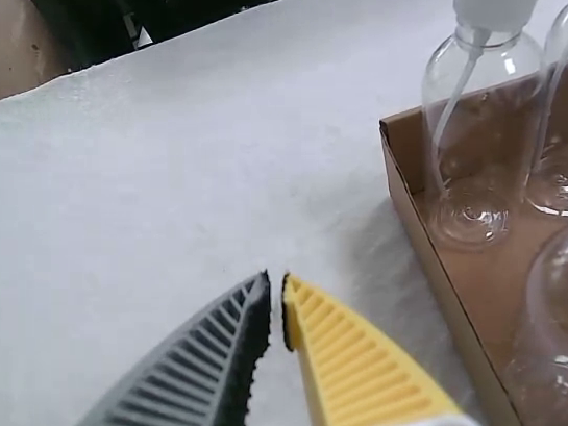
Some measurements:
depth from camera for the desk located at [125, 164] 0.316 metres
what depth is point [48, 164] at 0.335 metres
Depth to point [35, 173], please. 0.331 metres
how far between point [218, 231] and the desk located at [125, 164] 0.099 metres
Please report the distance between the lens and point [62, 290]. 0.258 metres
